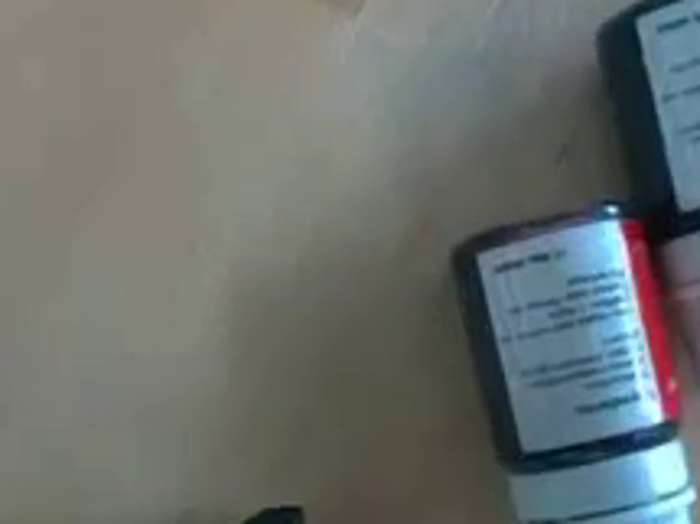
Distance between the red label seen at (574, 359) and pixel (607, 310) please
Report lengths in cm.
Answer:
About 0.5 centimeters.
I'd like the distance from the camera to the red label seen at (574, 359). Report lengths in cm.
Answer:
About 9.6 centimeters.
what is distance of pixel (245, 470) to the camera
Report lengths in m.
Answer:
About 0.110 meters.
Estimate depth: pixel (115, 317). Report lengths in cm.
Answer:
About 11.1 centimeters.
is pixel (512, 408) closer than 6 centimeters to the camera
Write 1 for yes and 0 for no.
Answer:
0
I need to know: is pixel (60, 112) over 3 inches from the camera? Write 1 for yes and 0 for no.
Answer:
1
